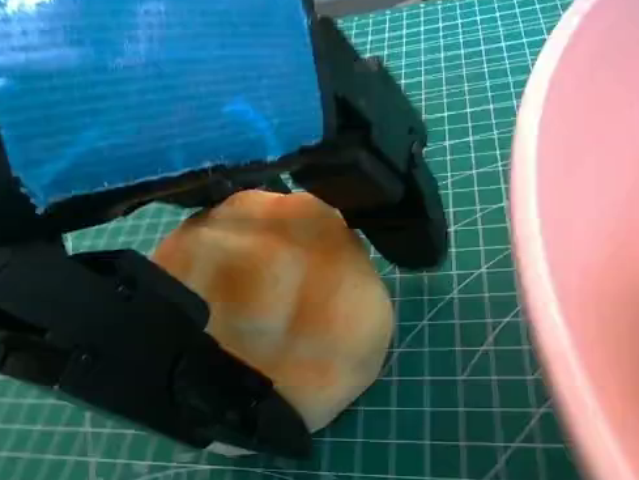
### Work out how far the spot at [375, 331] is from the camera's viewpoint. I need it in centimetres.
13.9 cm

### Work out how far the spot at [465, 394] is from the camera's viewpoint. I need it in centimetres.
15.0 cm

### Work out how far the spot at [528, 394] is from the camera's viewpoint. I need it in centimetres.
14.6 cm

